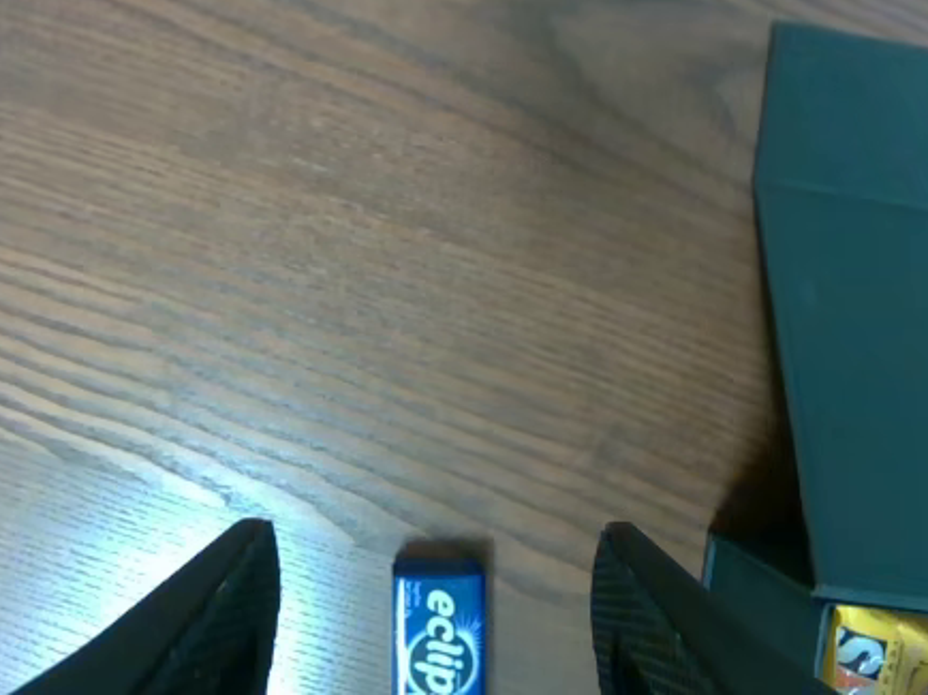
I need the distance from the fingertips to the yellow packet. Use mm. Roughly is fine.
Answer: 258 millimeters
